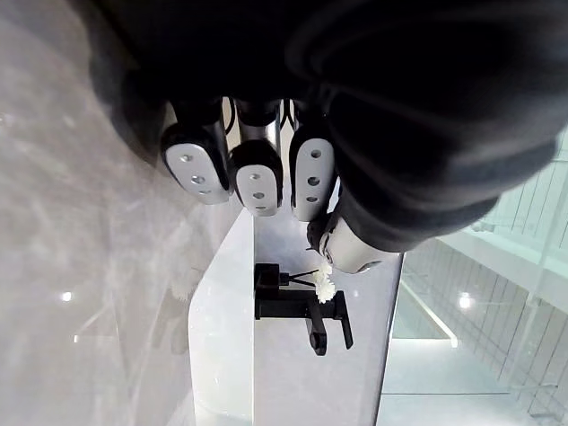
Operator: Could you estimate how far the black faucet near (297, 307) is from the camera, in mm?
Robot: Approximately 464 millimeters.
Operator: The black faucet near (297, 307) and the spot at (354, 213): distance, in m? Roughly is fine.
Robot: Straight line: 0.42 meters.
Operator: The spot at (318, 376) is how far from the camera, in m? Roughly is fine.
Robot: Looks like 0.60 meters.
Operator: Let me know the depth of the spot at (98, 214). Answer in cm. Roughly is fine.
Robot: About 8 centimeters from the camera.
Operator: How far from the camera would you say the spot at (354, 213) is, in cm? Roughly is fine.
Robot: That's 8 centimeters.
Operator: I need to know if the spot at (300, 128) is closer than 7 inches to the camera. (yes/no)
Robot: yes
